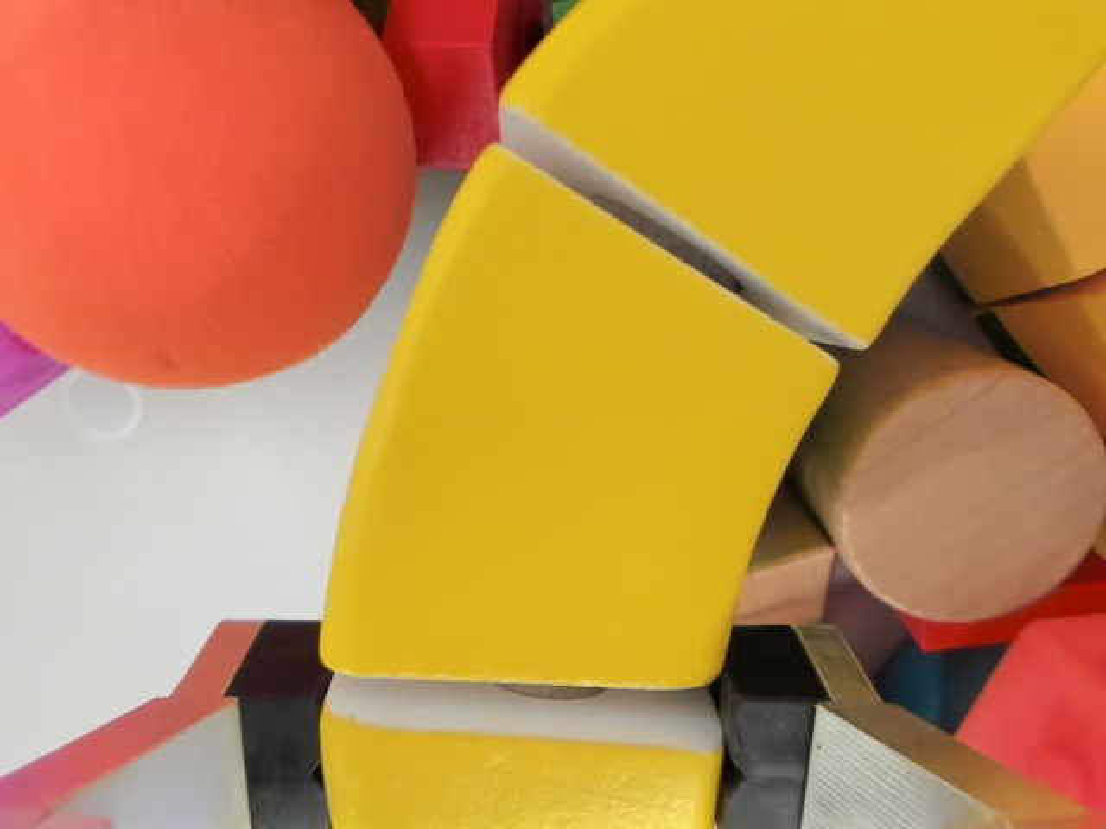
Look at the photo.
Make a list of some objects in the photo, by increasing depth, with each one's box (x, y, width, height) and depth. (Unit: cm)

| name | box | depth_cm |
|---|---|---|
| orange ball | [0, 0, 415, 387] | 9.2 |
| red block | [382, 0, 164, 169] | 11.8 |
| purple block | [0, 323, 67, 93] | 12.8 |
| red block | [957, 615, 149, 195] | 12.8 |
| wooden cylinder | [793, 326, 313, 296] | 13.4 |
| natural wooden block | [734, 485, 101, 140] | 14.8 |
| red block | [900, 554, 206, 97] | 15.2 |

